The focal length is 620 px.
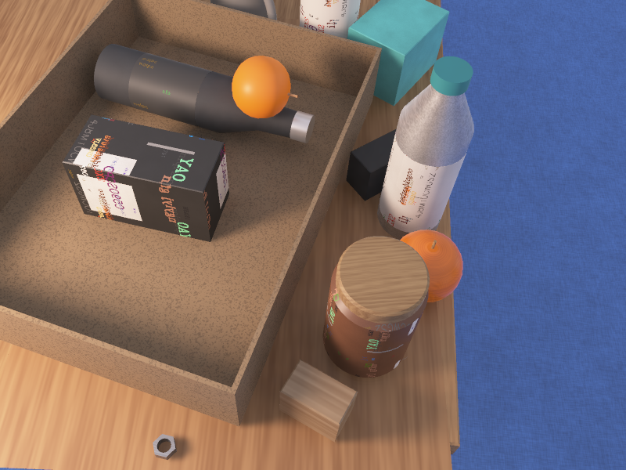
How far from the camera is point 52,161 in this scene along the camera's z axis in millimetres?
637

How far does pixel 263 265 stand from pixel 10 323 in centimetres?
21.7

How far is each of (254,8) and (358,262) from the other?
0.384m

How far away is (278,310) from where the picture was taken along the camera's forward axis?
0.516 meters

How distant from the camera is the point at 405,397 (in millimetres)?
520

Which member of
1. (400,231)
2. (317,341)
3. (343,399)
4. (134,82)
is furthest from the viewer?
(134,82)

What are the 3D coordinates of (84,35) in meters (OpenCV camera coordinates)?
(-0.238, -0.208, 0.646)

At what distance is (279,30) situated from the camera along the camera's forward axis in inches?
26.62

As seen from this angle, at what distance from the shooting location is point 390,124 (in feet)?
2.286

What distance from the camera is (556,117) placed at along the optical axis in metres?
1.633

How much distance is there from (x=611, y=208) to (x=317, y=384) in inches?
48.47

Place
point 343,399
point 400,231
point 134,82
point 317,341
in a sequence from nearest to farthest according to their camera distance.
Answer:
point 343,399, point 317,341, point 400,231, point 134,82

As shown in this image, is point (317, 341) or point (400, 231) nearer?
point (317, 341)

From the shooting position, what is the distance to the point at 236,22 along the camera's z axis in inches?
27.01

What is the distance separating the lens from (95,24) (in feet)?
2.158

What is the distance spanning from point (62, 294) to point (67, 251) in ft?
0.150

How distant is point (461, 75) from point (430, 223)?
16.5 centimetres

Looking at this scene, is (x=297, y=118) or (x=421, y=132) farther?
(x=297, y=118)

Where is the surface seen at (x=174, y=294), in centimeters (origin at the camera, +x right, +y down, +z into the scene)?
(-12.6, 5.3, 56.0)

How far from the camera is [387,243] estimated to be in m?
0.466

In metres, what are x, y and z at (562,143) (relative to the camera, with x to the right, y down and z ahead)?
(0.636, -0.233, 1.580)

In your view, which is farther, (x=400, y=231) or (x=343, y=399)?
(x=400, y=231)

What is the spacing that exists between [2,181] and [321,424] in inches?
14.83
